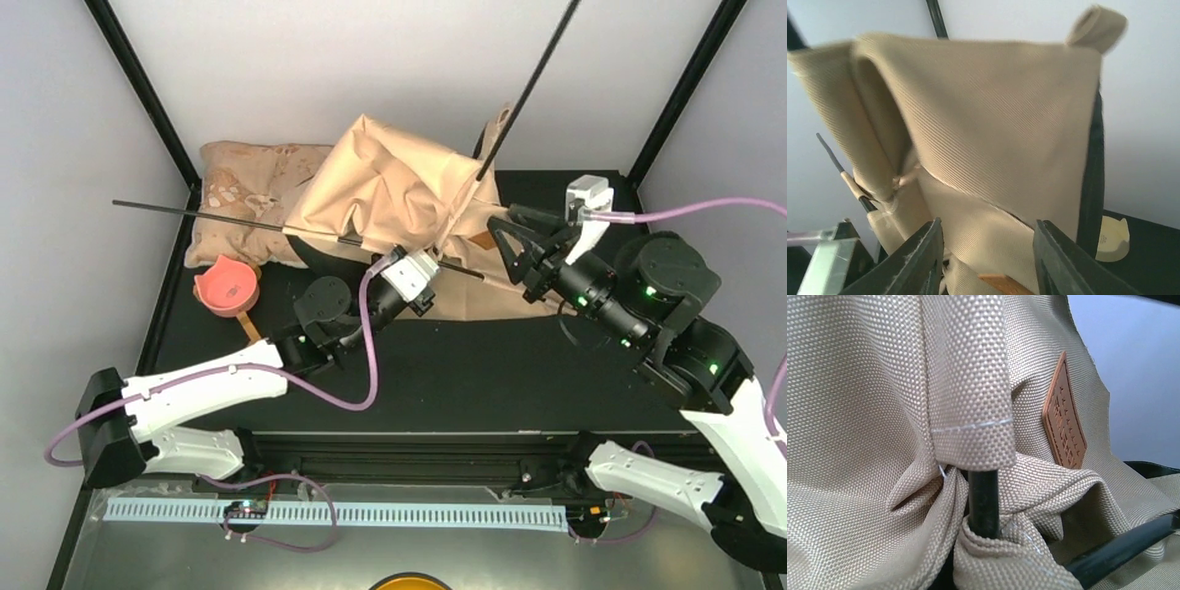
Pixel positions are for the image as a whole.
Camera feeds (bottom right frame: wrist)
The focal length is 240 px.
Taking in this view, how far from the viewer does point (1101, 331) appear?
534 millimetres

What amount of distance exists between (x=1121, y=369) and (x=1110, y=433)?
0.157 metres

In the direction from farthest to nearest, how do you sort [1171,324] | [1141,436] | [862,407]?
[1141,436], [1171,324], [862,407]

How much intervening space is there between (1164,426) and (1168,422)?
11 millimetres

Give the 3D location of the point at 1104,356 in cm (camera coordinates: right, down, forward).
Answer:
(27.5, -19.5, 55.0)

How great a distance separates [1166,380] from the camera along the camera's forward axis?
19.21 inches

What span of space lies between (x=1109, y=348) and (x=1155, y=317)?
0.096 metres

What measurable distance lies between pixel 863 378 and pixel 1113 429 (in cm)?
62.5

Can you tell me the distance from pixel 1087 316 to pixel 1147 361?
161mm

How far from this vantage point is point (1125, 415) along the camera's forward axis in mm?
565

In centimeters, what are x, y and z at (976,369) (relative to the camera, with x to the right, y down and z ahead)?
(-0.2, -1.8, 6.1)

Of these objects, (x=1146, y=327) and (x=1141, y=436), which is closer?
(x=1146, y=327)

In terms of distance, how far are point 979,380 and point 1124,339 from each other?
57.7 cm

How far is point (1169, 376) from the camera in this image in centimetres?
48.3

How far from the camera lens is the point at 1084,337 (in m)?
0.562

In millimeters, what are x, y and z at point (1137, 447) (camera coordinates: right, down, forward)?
(367, 11, 573)

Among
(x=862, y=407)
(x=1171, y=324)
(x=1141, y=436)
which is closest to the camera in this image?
(x=862, y=407)

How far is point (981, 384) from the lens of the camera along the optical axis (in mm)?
62

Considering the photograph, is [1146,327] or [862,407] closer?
[862,407]

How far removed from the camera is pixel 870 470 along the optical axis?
0.341 feet

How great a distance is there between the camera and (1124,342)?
1.684 feet

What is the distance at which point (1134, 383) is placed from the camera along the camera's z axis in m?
0.529
